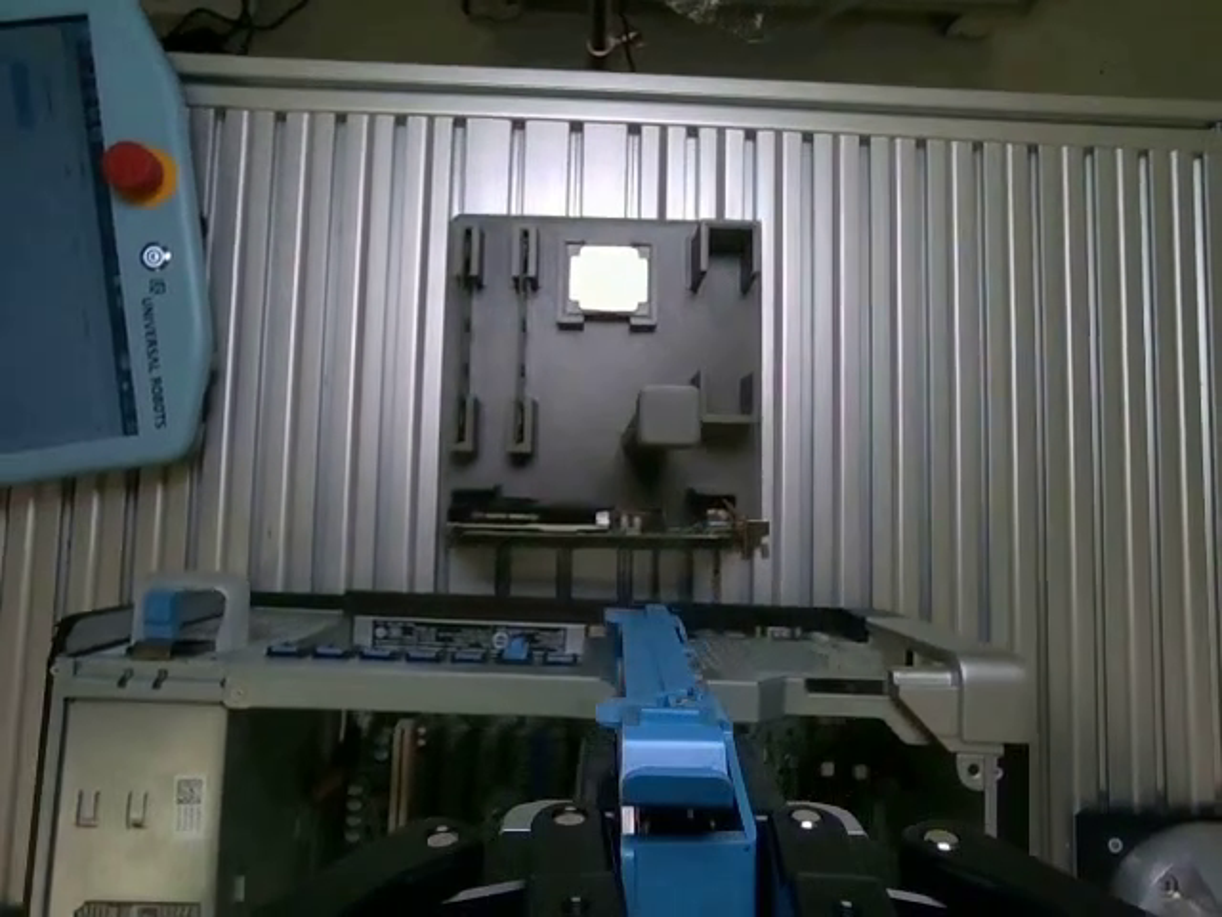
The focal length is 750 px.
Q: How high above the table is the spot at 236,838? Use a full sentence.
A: Measured up from the table, the spot at 236,838 is at 14.3 cm.
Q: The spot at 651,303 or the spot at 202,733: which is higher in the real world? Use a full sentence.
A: Of the spot at 651,303 and the spot at 202,733, the spot at 202,733 is higher.
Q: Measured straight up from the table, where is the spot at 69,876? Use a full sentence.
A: Measured up from the table, the spot at 69,876 is at 15.8 cm.
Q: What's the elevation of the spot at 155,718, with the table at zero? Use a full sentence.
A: The spot at 155,718 is 16.0 cm above the table.
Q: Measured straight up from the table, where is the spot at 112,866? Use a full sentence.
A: Relative to the table, the height of the spot at 112,866 is 15.8 cm.
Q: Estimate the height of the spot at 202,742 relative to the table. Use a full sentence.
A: Relative to the table, the height of the spot at 202,742 is 16.0 cm.
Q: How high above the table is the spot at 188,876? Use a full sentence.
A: Relative to the table, the height of the spot at 188,876 is 15.8 cm.
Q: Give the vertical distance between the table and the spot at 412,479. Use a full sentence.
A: The spot at 412,479 is 0.0 cm above the table.
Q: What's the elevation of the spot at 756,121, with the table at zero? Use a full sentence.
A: Measured up from the table, the spot at 756,121 is at 0.0 cm.
